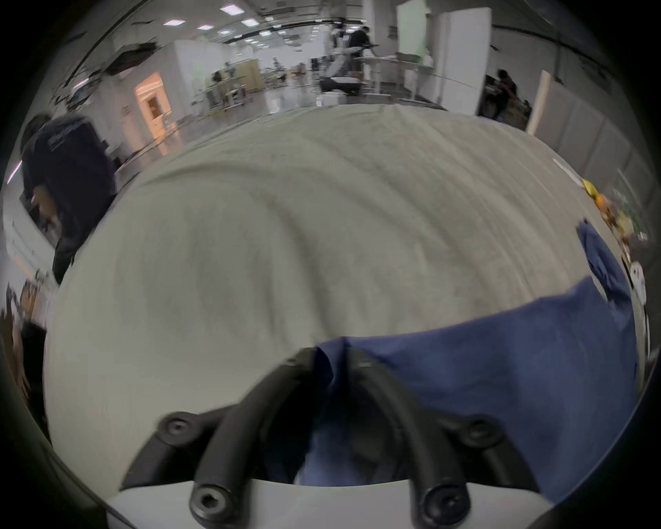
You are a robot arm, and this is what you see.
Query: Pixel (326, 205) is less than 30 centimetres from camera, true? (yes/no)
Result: yes
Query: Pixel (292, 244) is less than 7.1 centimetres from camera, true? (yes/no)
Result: no
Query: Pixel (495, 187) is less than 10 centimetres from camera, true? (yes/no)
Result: no
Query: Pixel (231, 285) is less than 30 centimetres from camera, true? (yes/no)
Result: yes
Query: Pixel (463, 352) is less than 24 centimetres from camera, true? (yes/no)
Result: yes
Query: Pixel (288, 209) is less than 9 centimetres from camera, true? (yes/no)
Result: no
